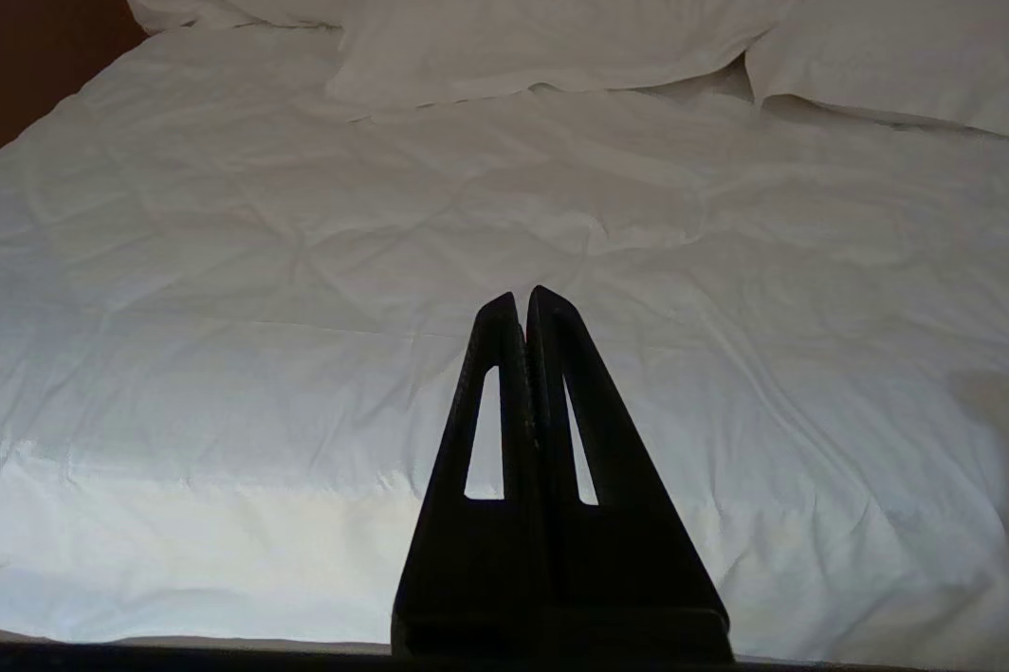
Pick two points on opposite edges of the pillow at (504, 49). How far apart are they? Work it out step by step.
Actual size ~ 59.1 cm
Endpoints: (341, 49), (743, 49)
Apparent size = 743 - 341 = 402 px
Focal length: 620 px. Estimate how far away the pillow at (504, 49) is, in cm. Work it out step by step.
Depth = focal length * actual size / apparent size = 620 * 59.1 / 402 = 91.1 cm
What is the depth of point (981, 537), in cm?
45.6
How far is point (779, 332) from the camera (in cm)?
55.7
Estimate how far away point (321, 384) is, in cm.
53.1
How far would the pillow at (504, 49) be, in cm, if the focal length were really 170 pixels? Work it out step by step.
Depth = focal length * actual size / apparent size = 170 * 59.1 / 402 = 25.0 cm
